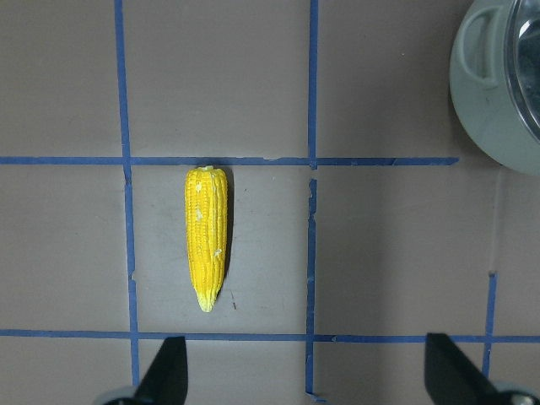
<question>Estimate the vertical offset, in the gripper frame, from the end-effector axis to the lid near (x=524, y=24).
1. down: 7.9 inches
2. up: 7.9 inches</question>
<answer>2.</answer>
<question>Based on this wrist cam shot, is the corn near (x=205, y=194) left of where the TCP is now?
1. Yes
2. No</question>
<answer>1.</answer>
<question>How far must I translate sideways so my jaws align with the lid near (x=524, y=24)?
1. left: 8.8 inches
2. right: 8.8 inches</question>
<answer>2.</answer>
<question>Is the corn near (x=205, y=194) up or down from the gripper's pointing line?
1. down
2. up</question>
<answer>2.</answer>
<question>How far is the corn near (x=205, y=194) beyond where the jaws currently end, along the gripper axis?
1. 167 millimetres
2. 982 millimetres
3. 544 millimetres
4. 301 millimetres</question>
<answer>4.</answer>
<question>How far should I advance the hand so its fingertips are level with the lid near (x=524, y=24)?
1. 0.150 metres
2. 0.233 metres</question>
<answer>2.</answer>
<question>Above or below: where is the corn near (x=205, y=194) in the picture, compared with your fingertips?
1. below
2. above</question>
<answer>2.</answer>
